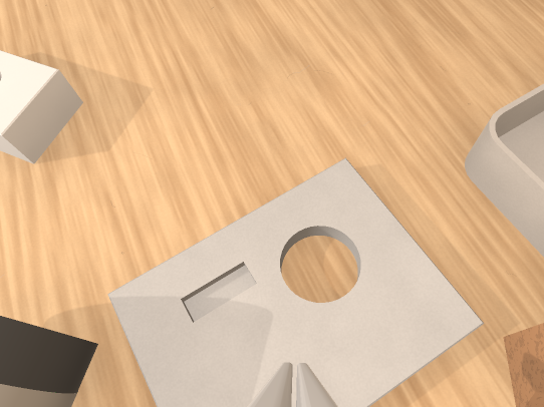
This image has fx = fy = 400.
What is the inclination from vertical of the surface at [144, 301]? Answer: 90 deg
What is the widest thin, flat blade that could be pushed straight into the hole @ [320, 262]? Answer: 3 cm
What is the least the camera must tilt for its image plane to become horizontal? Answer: 28 deg
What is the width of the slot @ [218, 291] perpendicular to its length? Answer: 1 cm
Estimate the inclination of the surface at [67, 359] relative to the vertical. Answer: 12 deg
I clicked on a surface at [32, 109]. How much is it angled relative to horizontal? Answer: 89 deg
